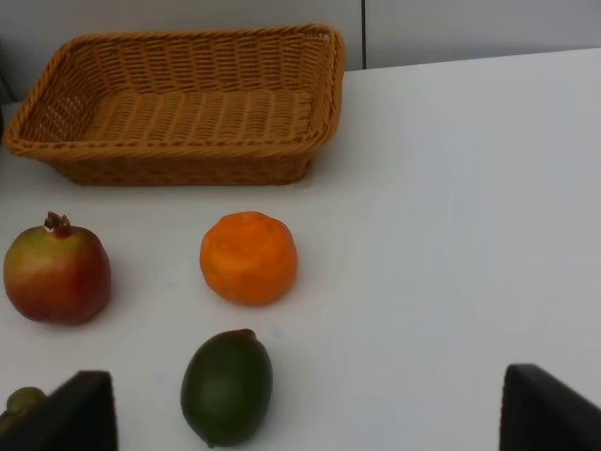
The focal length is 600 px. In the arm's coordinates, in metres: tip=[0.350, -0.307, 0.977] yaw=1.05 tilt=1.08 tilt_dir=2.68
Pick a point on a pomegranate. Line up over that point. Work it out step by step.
Pomegranate: pixel (56, 263)
Spot straight below the gripper: below the picture
Error right in the picture ≈ -0.188 m
Error up in the picture ≈ 0.207 m
Picture right, in the arm's axes = (cos(yaw), sin(yaw)) = (cos(1.05), sin(1.05)) = (0.498, 0.867)
Picture up, in the arm's axes = (-sin(yaw), cos(yaw)) = (-0.867, 0.498)
Move = error right * picture right + error up * picture up = -0.188 * (0.498, 0.867) + 0.207 * (-0.867, 0.498) = (-0.273, -0.060) m
Target = tip + move = (0.350, -0.307) + (-0.273, -0.060) = (0.077, -0.367) m
Length of the move = sqrt((-0.273)^2 + (-0.060)^2) = 0.280 m
Lined up to begin with (within 0.02 m)? 0.280 >= 0.02, so no
